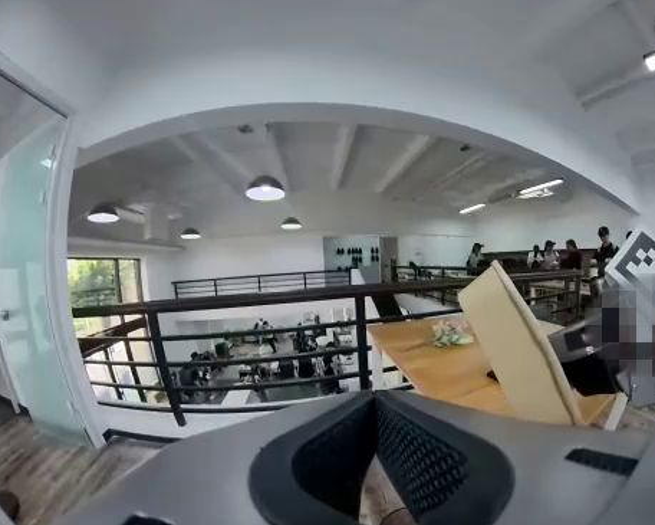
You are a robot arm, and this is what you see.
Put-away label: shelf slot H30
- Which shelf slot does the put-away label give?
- The label gives shelf slot H30.
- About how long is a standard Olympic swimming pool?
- A standard Olympic swimming pool is 50 metres long.
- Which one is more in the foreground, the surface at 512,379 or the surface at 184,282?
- the surface at 512,379
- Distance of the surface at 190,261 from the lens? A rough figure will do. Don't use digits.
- six hundred sixty centimetres
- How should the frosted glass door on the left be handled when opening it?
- Slowly, using its handle
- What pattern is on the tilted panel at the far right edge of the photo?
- Black and white squares
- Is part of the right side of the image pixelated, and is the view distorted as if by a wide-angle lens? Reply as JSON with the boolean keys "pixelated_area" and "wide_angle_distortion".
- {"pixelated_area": true, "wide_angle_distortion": true}
